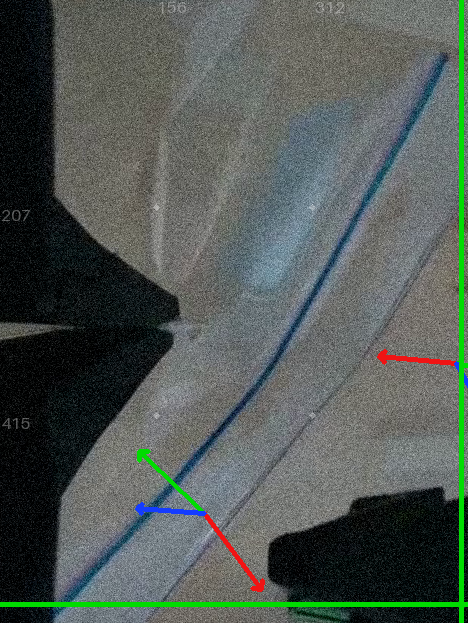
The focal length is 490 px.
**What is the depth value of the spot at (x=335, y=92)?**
202 millimeters

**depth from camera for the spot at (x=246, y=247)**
242 millimeters

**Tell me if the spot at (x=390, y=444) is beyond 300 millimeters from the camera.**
yes

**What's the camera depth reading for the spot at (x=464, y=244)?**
271 millimeters

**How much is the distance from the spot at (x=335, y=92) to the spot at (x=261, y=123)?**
35 millimeters

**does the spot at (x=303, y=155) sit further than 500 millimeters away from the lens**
no

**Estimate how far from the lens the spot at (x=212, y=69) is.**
186 millimeters

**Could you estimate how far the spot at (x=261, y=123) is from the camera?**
204 millimeters

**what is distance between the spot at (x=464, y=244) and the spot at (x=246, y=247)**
127 millimeters

